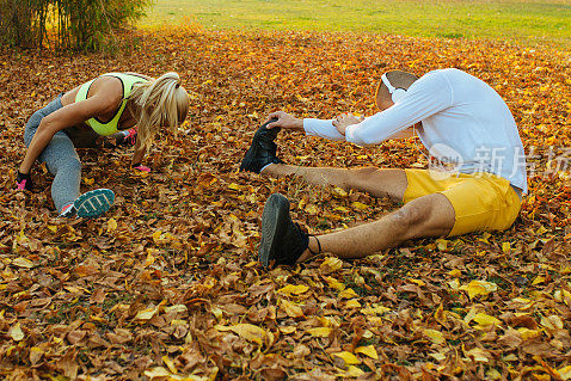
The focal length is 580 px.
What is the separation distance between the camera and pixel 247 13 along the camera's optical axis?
18091 millimetres

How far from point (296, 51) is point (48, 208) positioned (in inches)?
299

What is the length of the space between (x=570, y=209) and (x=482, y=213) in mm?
1071

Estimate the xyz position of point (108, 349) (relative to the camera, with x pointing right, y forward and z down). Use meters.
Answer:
(-0.80, 2.59, 0.72)

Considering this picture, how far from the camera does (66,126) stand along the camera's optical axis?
4.02 metres

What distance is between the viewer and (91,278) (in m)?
3.15

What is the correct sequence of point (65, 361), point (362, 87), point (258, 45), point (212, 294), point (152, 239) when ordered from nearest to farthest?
point (65, 361) → point (212, 294) → point (152, 239) → point (362, 87) → point (258, 45)

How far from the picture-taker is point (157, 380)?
2.40 metres

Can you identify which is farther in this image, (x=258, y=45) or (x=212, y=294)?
(x=258, y=45)

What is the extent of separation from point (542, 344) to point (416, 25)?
13.5m

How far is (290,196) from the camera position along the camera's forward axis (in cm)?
433

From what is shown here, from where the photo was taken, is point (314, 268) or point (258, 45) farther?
point (258, 45)

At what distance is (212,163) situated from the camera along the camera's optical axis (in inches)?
200

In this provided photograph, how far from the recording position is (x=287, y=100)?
7.30m

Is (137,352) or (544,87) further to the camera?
(544,87)

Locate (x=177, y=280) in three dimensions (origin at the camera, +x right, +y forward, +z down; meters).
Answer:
(-0.60, 3.21, 0.50)

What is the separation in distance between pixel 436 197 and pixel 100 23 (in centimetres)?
781

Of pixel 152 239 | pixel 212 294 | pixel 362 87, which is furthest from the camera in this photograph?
pixel 362 87

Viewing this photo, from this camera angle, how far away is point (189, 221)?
3914 millimetres

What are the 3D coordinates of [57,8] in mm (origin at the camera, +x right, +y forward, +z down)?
(-3822, 9298, -3055)

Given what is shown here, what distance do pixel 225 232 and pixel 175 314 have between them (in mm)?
943

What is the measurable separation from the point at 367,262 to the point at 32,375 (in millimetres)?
1910

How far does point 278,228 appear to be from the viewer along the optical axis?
10.4 feet
